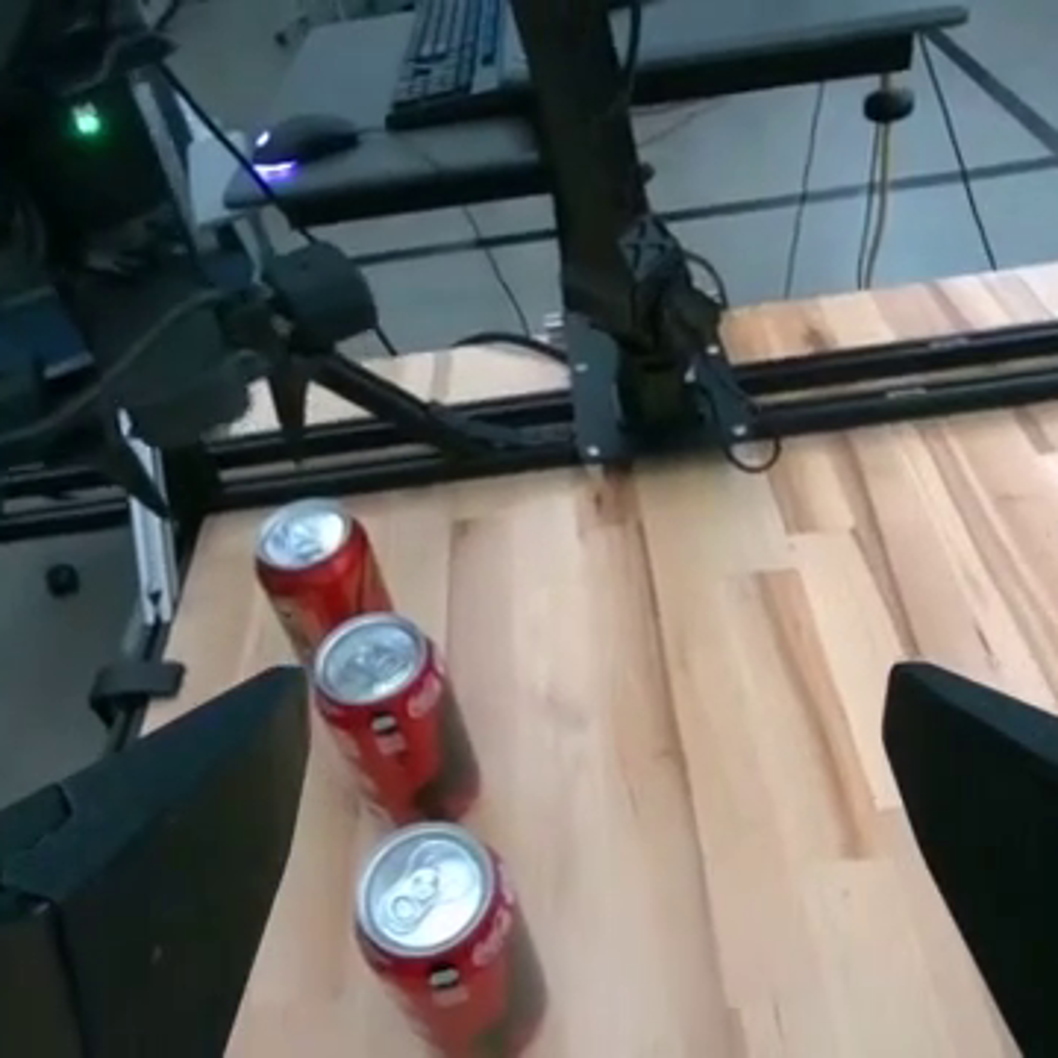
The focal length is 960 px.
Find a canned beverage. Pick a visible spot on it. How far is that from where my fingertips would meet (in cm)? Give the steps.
Where the fingertips would meet: at (609, 698), depth ~ 10.9 cm
Canned beverage: at (445, 938), depth ~ 35.3 cm
Ahead = object depth - fingertip depth = 35.3 - 10.9 = 24.4 cm
Right of the fingertips ~ -3.7 cm
Down from the fingertips ~ 13.1 cm
Total distance = sqrt(ahead**2 + right**2 + down**2) = sqrt(24.4**2 + (-3.7)**2 + 13.1**2) = 27.9 cm
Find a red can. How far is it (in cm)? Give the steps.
Pixel: (321, 574)
Edge pixels: (269, 598), (371, 547)
Span in pixels = sqrt((371 - 269)**2 + (598 - 547)**2) = 114 px
Actual span ~ 6.2 cm
Depth = focal length * actual span / span in pixels = 960 * 6.2 / 114 = 52.2 cm
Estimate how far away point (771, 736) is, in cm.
53.2
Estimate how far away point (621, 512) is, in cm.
68.0
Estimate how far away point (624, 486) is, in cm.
70.0
